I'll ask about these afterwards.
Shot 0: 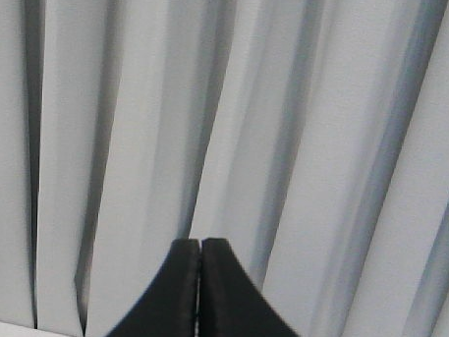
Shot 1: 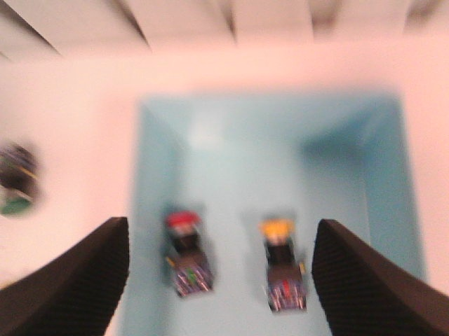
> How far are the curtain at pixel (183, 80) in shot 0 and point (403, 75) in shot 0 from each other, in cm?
Roughly 25.3 centimeters.
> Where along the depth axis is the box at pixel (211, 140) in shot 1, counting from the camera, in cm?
Roughly 40.3 centimeters.
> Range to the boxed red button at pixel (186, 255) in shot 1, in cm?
Roughly 33.9 centimeters.
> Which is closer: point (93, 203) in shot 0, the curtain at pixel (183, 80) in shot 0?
The curtain at pixel (183, 80) in shot 0.
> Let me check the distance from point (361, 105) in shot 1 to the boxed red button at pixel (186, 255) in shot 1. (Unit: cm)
Roughly 22.4 centimeters.
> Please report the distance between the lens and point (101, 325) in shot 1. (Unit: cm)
Roughly 9.5 centimeters.
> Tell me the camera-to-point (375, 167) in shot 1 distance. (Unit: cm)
Roughly 33.5 centimeters.
